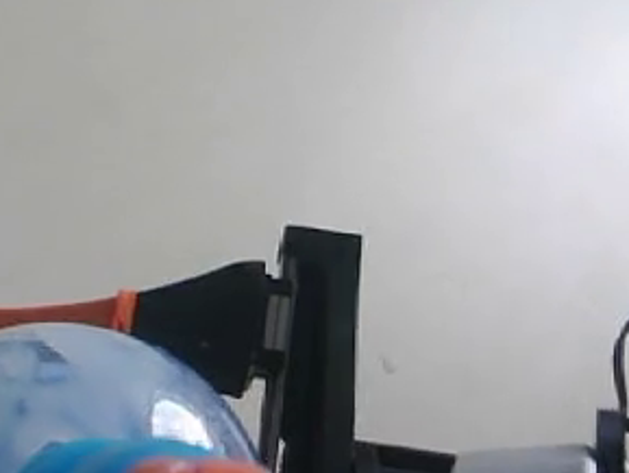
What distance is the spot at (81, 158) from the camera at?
About 397 mm
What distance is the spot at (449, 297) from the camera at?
About 446 mm
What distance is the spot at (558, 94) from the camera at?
About 517 mm
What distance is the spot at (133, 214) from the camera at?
About 398 mm
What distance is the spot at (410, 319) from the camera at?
About 434 mm
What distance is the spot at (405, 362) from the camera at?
About 425 mm
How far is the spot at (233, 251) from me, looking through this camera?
About 410 mm
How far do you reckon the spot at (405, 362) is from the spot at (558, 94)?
About 165 mm
